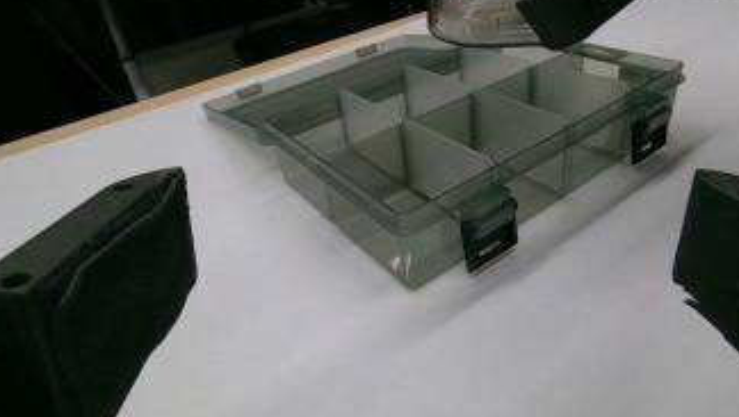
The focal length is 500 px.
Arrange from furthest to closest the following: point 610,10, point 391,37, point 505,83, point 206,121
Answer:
point 391,37, point 206,121, point 505,83, point 610,10

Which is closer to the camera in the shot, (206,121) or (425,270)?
(425,270)

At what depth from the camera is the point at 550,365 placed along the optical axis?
0.171m

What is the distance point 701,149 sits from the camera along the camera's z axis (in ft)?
0.859

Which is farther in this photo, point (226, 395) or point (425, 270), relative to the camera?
point (425, 270)

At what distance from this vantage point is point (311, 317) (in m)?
0.208

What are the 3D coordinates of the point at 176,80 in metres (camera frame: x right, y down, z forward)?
(-0.619, -0.414, 1.616)

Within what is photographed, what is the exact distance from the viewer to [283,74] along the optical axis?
46.5cm

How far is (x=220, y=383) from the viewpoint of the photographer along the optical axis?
18.8 cm

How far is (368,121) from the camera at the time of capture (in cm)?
27.7

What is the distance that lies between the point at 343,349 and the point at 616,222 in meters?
0.138

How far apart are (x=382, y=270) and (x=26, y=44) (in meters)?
1.699

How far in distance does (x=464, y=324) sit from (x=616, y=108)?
13.1cm

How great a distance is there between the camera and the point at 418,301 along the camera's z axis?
0.205 m

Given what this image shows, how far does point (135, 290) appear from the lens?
0.070m

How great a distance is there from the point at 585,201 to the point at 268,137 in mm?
171

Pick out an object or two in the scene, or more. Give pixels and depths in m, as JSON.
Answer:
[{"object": "open box", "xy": [452, 144], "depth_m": 0.222}]

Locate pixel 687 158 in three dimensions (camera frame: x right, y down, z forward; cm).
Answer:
(17.3, -2.7, 25.7)
